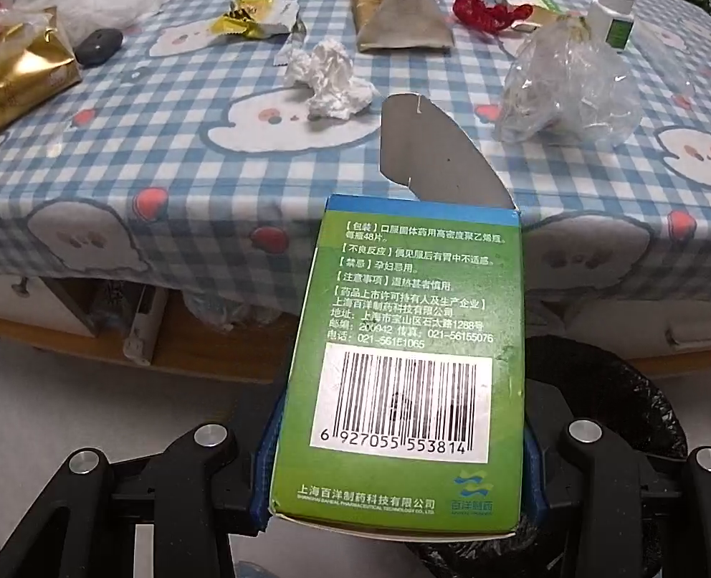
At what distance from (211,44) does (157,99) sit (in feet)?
0.307

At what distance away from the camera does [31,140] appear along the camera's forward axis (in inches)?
11.27

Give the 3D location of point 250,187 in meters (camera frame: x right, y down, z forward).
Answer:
(-0.062, -0.058, 0.247)

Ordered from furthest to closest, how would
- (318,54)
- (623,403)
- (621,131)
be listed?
(623,403) > (318,54) > (621,131)

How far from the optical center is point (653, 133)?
0.926ft

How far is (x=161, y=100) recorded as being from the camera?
0.302 m

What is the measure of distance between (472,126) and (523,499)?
258 mm

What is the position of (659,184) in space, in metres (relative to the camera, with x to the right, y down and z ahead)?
(0.212, -0.069, 0.250)

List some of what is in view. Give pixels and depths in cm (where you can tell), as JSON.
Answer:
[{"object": "clear plastic bag", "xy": [570, 84]}, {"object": "blue checked tablecloth", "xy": [170, 148], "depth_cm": 26.9}, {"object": "crumpled white tissue", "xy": [327, 77], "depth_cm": 26.9}, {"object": "green cardboard medicine box", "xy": [406, 349], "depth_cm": 8.5}, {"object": "black plastic bag", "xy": [637, 388], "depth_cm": 37.8}]

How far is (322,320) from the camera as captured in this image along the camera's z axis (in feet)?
0.293

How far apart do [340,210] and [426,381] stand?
0.044 metres

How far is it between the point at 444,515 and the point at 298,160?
0.228 metres

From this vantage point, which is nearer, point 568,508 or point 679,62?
point 568,508

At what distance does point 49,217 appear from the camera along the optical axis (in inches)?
9.98

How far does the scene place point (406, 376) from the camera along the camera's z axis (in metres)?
0.083

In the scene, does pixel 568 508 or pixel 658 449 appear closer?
pixel 568 508

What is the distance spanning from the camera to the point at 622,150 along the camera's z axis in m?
0.268

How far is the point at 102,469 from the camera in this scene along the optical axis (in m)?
0.068
